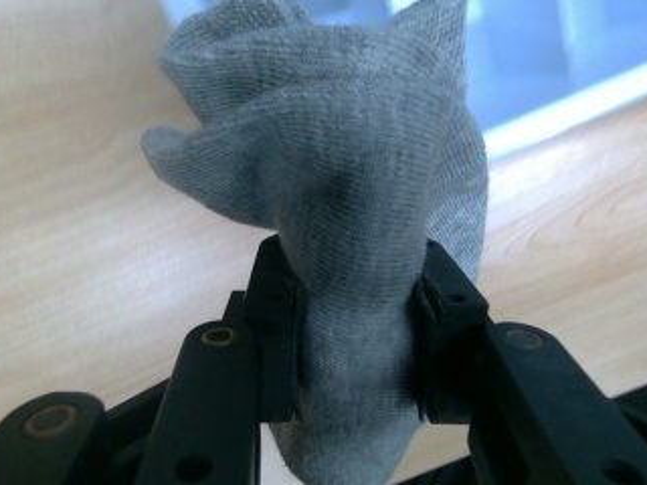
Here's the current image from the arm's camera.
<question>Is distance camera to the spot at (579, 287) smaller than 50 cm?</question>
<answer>yes</answer>
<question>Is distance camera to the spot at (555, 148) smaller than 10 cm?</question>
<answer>no</answer>
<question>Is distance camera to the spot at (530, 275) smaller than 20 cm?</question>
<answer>no</answer>
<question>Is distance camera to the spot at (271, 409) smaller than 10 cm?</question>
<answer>yes</answer>
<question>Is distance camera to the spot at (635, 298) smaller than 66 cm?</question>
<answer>yes</answer>
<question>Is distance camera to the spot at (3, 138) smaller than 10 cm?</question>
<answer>no</answer>
